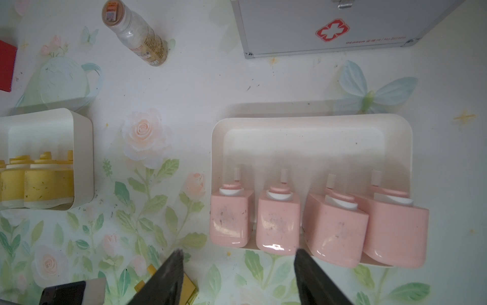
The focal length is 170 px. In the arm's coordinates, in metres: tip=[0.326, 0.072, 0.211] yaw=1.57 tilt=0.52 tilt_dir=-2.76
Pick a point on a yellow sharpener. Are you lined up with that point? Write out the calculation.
Yellow sharpener: at (190, 290)
Where the gripper would land: (260, 204)
Offset right in the image ≈ -0.128 m
Offset up in the image ≈ -0.162 m
Image right, in the arm's axes = (cos(yaw), sin(yaw)) = (cos(1.57), sin(1.57)) = (0.001, 1.000)
Image up, in the arm's axes = (-sin(yaw), cos(yaw)) = (-1.000, 0.001)
Move = offset right * image right + offset up * image up = -0.128 * (0.001, 1.000) + (-0.162) * (-1.000, 0.001) = (0.162, -0.128) m
New position = tip + move = (0.326, 0.072) + (0.162, -0.128) = (0.488, -0.056) m
Length of the move = sqrt(0.162^2 + (-0.128)^2) = 0.206 m
Lined up (within 0.02 m)? 0.206 >= 0.02, so no
